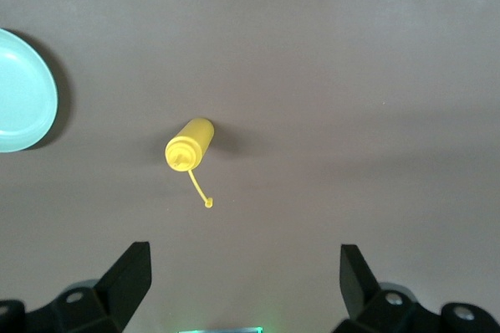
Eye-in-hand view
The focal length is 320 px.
Input: How much lateral travel brings the tool tip in line with the yellow squeeze bottle seen at (186, 148)?
Output: Close to 3.6 inches left.
Input: Depth estimate for the yellow squeeze bottle seen at (186, 148), please.
Output: Approximately 16.2 inches.
